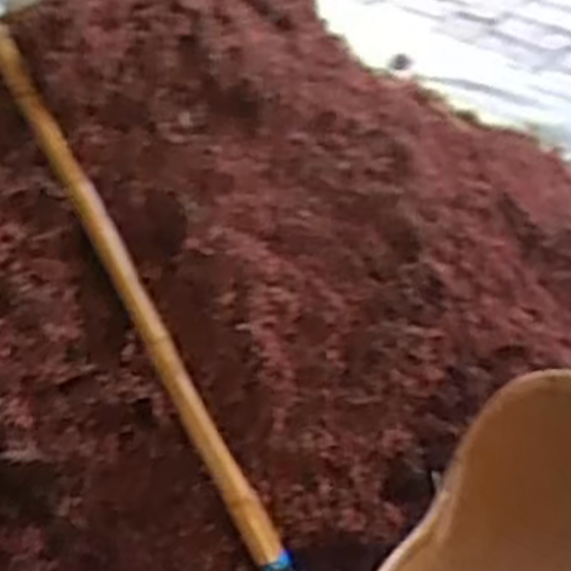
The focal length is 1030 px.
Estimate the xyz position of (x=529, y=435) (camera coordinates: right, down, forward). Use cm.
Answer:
(33.7, 20.8, 145.2)

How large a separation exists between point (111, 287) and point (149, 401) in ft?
0.541

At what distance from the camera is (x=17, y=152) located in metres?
1.359

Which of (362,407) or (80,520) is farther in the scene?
(362,407)

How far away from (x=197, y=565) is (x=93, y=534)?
0.149 metres

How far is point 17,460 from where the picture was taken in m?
1.301

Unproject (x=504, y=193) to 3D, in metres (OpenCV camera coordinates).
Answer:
(0.383, -0.162, 1.848)

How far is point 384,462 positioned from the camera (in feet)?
4.964

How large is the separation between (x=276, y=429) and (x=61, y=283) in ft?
1.197

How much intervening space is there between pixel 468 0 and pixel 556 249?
1.003m

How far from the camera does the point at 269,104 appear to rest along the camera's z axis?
1443 mm

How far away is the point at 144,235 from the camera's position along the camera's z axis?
1384mm

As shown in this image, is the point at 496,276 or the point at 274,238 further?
the point at 496,276

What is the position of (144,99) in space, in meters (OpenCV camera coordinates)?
(-0.191, -0.252, 1.397)

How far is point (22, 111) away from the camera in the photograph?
1.359 meters

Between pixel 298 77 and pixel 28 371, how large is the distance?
568 millimetres

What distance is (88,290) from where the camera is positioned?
4.524 ft

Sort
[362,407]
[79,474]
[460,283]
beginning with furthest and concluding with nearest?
1. [460,283]
2. [362,407]
3. [79,474]

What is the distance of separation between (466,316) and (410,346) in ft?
0.433

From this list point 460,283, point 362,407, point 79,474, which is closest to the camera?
point 79,474

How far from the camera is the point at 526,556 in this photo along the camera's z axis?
142.0cm

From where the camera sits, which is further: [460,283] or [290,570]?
[460,283]

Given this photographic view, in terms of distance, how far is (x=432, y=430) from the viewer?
157.1cm
